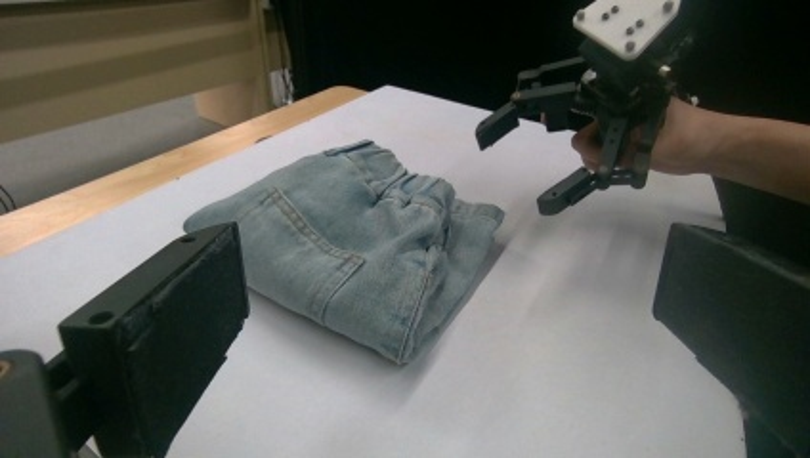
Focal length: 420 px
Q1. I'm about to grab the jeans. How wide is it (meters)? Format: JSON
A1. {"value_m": 0.176}

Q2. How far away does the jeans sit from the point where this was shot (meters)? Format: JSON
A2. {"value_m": 0.284}

